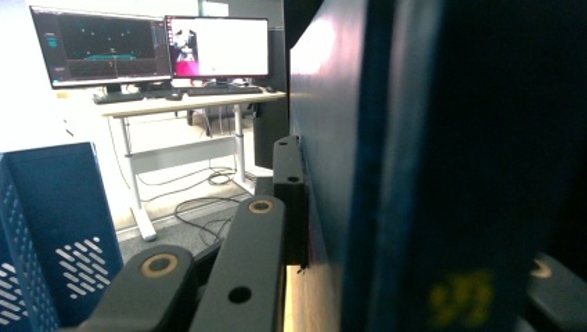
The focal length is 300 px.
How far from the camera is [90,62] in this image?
4.986 feet

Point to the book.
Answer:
[417, 158]

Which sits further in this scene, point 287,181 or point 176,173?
point 176,173

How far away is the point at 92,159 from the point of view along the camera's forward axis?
0.38 m

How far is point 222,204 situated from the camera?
6.702ft

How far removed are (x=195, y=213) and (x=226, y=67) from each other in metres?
0.95

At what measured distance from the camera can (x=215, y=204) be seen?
204.4cm

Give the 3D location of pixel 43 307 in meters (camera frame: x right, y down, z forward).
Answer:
(-0.286, 0.163, 0.342)

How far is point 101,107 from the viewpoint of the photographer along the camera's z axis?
143.7 centimetres

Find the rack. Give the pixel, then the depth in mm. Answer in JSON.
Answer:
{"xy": [56, 228], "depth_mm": 381}

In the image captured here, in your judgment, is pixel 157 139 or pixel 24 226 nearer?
pixel 24 226

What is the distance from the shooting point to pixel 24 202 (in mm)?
354

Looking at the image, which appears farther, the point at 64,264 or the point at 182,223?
the point at 182,223

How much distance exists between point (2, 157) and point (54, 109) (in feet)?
5.08

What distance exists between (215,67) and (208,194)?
88.2cm

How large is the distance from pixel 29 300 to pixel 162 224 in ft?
5.28

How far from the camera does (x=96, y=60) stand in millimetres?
1538

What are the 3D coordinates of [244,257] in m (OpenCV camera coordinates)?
(-0.010, 0.019, 0.062)

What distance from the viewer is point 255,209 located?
80 mm
